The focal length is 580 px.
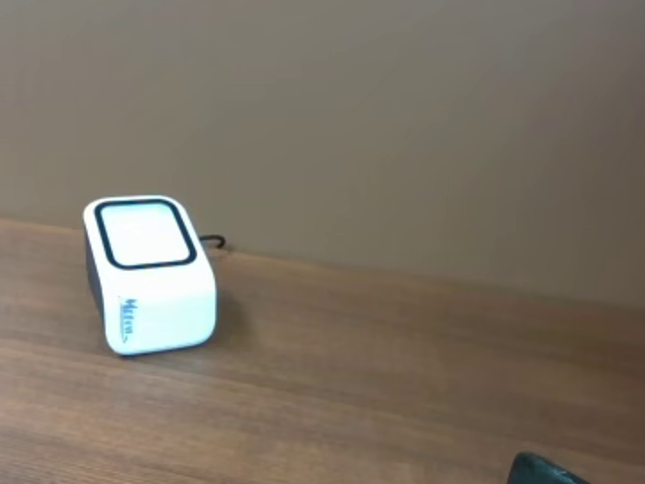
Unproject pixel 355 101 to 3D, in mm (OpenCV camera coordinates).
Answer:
(29, -135, 580)

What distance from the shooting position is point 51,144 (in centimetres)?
60.3

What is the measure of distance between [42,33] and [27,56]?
3.0 centimetres

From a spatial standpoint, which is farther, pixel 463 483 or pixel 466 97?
pixel 466 97

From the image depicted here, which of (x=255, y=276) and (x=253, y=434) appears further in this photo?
(x=255, y=276)

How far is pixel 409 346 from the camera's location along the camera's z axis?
20.03 inches

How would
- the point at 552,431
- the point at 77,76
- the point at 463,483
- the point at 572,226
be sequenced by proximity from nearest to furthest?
the point at 463,483
the point at 552,431
the point at 77,76
the point at 572,226

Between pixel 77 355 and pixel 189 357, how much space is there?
3.36 inches

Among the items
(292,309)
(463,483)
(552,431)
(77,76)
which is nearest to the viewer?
(463,483)

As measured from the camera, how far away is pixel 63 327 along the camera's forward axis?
1.476ft

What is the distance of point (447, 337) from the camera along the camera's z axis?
536 mm

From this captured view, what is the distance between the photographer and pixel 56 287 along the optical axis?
19.93 inches

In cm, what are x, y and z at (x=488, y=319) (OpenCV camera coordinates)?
(15.2, 7.4, 57.7)

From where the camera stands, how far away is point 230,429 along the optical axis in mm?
375

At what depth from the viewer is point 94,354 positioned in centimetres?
42.4

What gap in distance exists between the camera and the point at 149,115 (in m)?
0.589

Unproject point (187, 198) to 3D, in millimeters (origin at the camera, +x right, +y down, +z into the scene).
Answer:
(-148, -48, 622)

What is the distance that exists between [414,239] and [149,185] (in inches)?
11.37

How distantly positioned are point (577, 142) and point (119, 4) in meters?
0.454

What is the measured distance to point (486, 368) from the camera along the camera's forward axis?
49.9 cm

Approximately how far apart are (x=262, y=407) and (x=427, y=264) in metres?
0.299

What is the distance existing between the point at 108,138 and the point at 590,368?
50.6cm

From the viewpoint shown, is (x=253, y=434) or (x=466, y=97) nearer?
(x=253, y=434)
